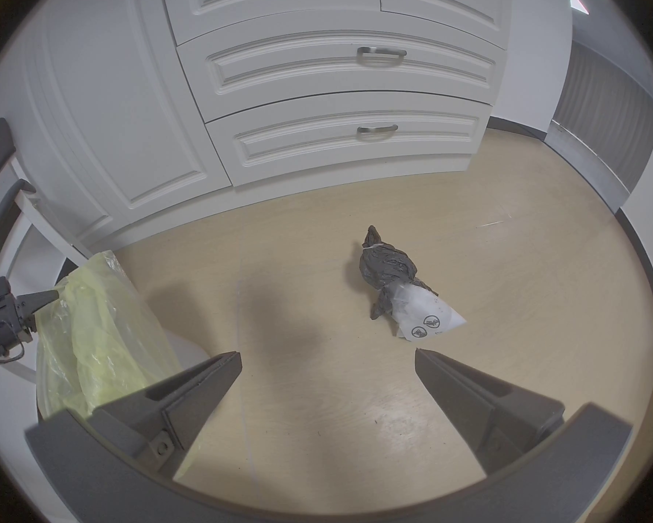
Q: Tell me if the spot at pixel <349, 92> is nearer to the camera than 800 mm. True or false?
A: true
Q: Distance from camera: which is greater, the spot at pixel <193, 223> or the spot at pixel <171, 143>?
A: the spot at pixel <193, 223>
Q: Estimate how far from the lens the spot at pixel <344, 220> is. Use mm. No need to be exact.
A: 470 mm
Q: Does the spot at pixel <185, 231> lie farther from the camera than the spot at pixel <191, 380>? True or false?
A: true
